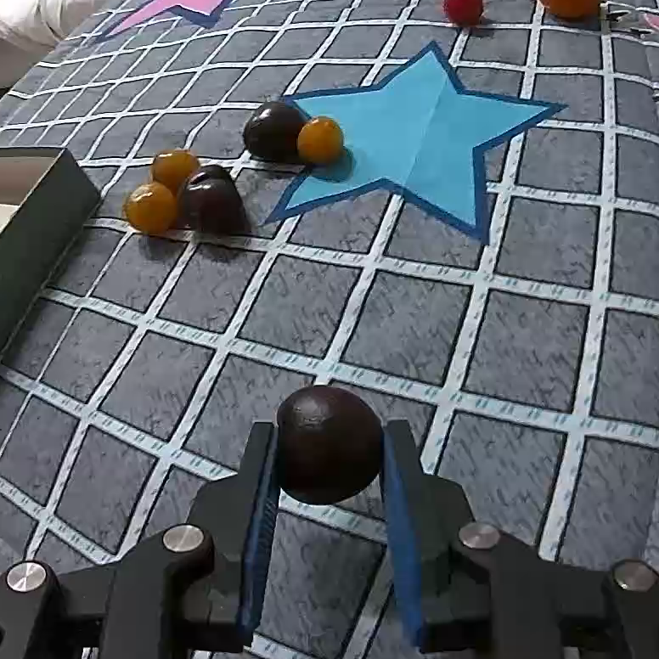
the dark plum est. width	0.024 metres
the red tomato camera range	0.240 metres
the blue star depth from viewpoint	0.209 metres
